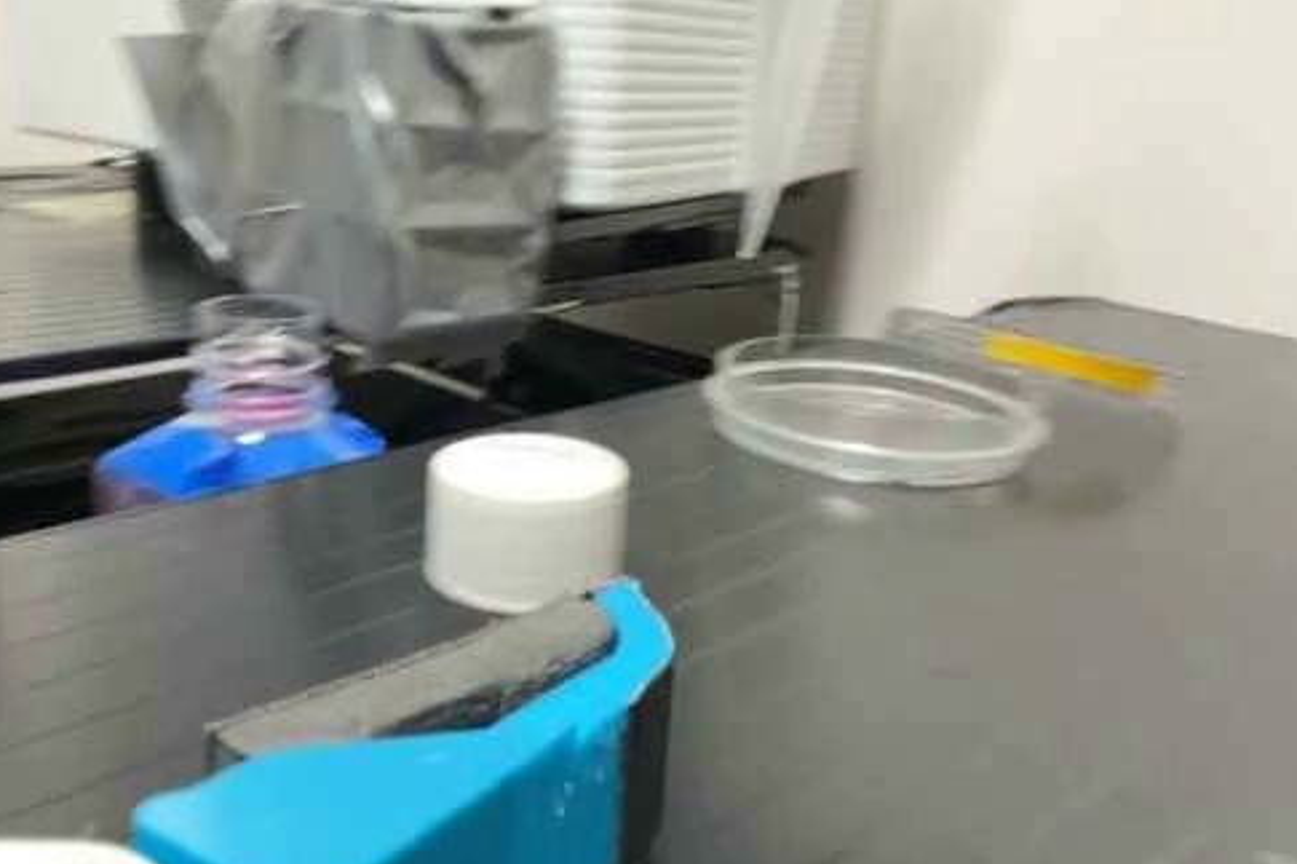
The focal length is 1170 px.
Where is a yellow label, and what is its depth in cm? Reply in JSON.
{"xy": [1009, 346], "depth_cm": 39.8}
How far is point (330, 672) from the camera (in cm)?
21.0
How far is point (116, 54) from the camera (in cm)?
60.8
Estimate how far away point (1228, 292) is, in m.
0.63
